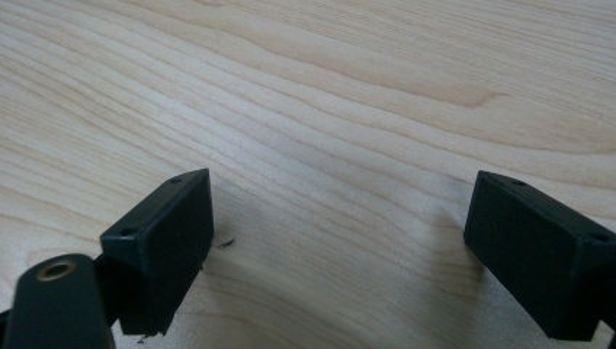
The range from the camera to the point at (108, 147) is 4.7 in.
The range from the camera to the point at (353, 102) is 5.0 in.
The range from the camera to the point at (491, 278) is 3.7 in.
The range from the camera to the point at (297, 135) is 4.7 in.
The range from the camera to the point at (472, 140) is 4.6 in.
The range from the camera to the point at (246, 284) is 3.8 in.
